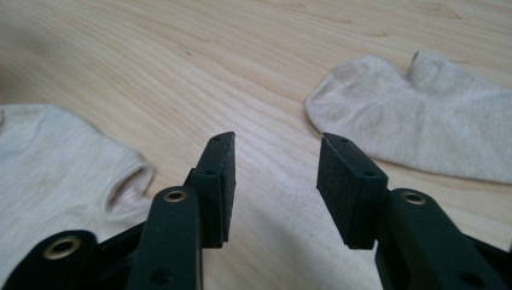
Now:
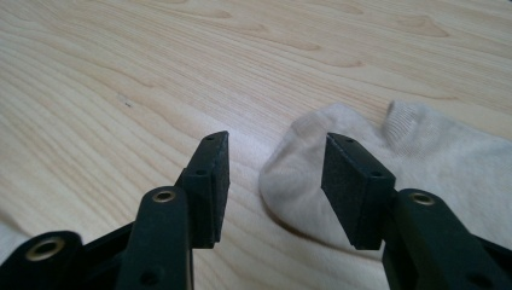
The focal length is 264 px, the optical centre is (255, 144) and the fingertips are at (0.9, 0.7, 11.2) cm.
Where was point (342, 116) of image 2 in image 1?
[374, 63]
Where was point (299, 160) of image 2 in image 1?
[336, 96]
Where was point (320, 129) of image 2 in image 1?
[354, 75]
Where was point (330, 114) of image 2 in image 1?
[363, 62]
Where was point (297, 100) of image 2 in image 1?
[333, 57]
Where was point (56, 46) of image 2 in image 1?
[123, 9]
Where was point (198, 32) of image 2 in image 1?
[246, 5]
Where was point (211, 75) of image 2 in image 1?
[259, 36]
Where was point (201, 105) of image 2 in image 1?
[251, 56]
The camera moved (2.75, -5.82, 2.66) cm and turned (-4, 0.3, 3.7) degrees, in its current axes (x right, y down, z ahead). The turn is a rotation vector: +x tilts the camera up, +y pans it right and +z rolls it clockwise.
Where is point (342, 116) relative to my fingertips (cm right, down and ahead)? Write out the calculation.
Same point in image 1: (374, 63)
Lens distortion: small
Without the rotation = (374, 63) rotated by (4, -0.3, -3.7) degrees = (369, 35)
Shift in y = 35 - 116 = -81 px
Pixels from centre = 35 - 144 = -109 px
Depth = (focal length * move down - pixels from centre * move ahead) / shift = (264 * (-5.82) - (-109) * 2.66) / (-81) = (-1536.48 - (-289.94)) / (-81) = -1246.54 / (-81) = 15.4 cm
Right of the camera = (x - centre x) * depth / focal length = (342 - 255) * 15.4 / 264 = 5.1 cm
Down from the camera = (y - centre y) * depth / focal length = (116 - 144) * 15.4 / 264 = -1.6 cm
From the fingertips = (right, down, depth) - fingertips = (5.1, -1.6, 15.4) - (0.9, 0.7, 11.2) = (4.2, -2.3, 4.2) cm
Between the fingers? no
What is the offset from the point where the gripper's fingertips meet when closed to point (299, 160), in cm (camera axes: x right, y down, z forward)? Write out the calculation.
Same point in image 1: (336, 96)
Lens distortion: small
Without the rotation = (336, 96) rotated by (4, -0.3, -3.7) degrees = (332, 72)
Shift in y = 72 - 160 = -88 px
Pixels from centre = 72 - 144 = -72 px
Depth = (focal length * move down - pixels from centre * move ahead) / shift = (264 * (-5.82) - (-72) * 2.66) / (-88) = (-1536.48 - (-191.52)) / (-88) = -1344.96 / (-88) = 15.3 cm
Right of the camera = (x - centre x) * depth / focal length = (299 - 255) * 15.3 / 264 = 2.6 cm
Down from the camera = (y - centre y) * depth / focal length = (160 - 144) * 15.3 / 264 = 0.9 cm
From the fingertips = (right, down, depth) - fingertips = (2.6, 0.9, 15.3) - (0.9, 0.7, 11.2) = (1.7, 0.2, 4.1) cm
Between the fingers? no
